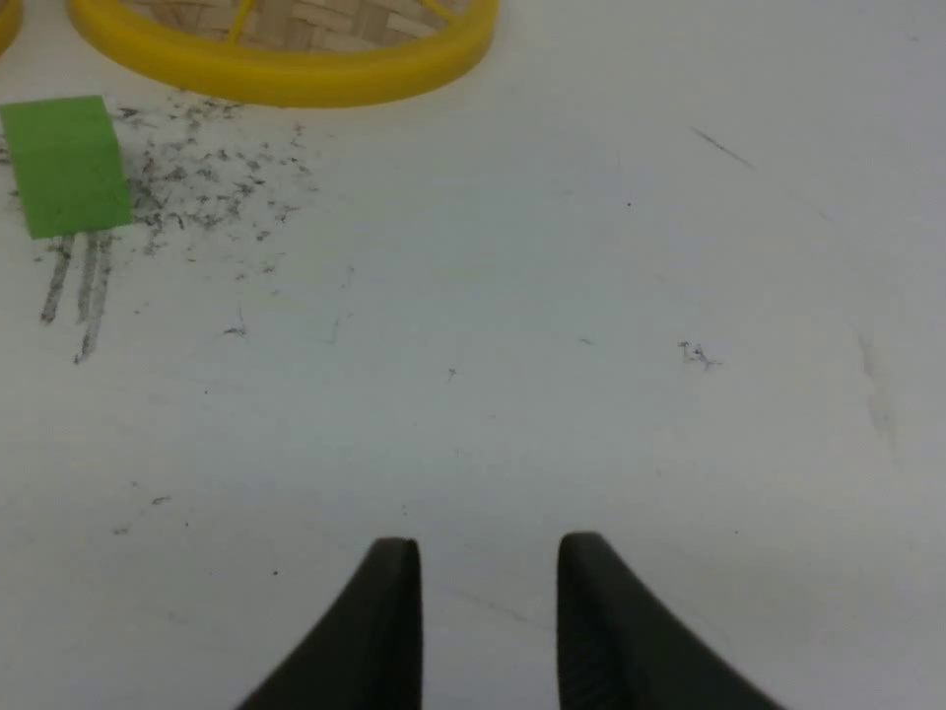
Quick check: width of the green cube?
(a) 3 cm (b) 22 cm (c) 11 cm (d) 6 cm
(a)
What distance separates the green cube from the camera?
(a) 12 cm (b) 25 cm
(b)
